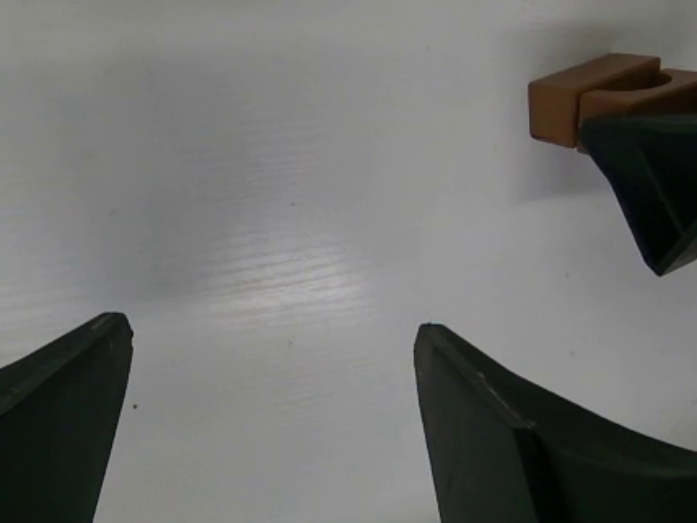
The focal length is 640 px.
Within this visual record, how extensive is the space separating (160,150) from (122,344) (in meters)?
0.124

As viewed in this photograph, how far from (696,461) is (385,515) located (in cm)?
35.2

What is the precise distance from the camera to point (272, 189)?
28.0 cm

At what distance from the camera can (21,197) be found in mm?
227

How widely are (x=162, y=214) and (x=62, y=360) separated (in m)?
0.157

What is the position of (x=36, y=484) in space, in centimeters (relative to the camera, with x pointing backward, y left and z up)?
(-9.5, 4.8, -3.4)

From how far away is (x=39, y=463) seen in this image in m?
0.096

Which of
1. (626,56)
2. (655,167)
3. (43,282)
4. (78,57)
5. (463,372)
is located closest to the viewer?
(463,372)

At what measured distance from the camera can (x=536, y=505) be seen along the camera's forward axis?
7.6cm

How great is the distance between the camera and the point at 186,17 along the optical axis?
236 mm

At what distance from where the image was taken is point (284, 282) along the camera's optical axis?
299 millimetres

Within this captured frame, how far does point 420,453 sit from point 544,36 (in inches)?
9.61

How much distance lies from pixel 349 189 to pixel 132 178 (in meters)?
0.101

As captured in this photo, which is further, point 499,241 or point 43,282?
point 499,241

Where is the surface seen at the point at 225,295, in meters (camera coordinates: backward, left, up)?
(-0.286, 0.056, -0.015)

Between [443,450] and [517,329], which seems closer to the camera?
[443,450]

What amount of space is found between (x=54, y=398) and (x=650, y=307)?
1.443 ft

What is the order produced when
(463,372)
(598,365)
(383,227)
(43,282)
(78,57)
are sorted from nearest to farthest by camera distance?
1. (463,372)
2. (78,57)
3. (43,282)
4. (383,227)
5. (598,365)

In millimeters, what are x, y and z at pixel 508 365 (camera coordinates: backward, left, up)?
(-404, -98, -64)

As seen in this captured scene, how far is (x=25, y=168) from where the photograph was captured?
8.86 inches

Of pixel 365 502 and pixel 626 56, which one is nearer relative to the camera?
pixel 626 56

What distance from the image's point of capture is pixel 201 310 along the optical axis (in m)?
0.282

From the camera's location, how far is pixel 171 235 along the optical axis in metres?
0.263
